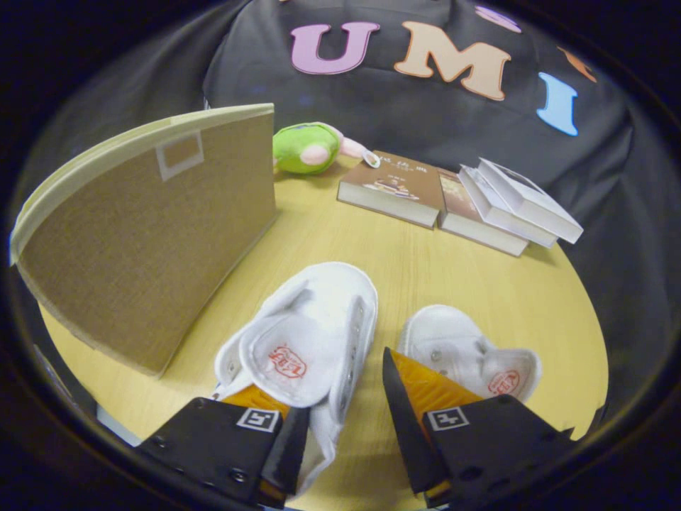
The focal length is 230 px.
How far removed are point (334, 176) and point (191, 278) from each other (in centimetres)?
35.9

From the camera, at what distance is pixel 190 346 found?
0.502 ft

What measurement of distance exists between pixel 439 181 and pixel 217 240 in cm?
42.6

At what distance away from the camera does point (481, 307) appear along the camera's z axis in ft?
0.78

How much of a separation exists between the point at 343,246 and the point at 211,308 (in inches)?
6.67

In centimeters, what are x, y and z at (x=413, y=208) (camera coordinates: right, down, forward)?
(11.0, -8.3, 33.4)

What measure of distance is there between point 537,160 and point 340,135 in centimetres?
66.2

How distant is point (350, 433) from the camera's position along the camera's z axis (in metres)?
0.12

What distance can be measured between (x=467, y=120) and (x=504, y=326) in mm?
709

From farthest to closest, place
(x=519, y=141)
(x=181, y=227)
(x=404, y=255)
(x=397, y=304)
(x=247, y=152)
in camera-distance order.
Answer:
(x=519, y=141) → (x=404, y=255) → (x=397, y=304) → (x=247, y=152) → (x=181, y=227)

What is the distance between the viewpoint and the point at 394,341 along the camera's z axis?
0.629ft

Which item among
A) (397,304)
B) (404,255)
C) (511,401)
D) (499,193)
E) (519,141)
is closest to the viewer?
(511,401)

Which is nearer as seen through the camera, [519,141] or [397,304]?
[397,304]

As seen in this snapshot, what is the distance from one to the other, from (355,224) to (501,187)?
30.1 centimetres

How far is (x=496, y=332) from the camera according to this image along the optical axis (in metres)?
0.21

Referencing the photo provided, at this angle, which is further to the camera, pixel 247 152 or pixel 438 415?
pixel 247 152

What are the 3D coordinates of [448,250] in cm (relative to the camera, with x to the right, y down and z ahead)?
(15.7, -0.9, 31.3)

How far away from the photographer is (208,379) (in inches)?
5.34

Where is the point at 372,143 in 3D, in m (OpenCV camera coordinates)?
(0.100, -0.441, 0.704)

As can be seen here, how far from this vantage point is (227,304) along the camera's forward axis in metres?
0.19

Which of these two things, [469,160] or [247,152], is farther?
[469,160]

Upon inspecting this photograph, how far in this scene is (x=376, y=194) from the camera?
33.9 cm

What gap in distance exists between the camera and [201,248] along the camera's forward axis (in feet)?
0.55
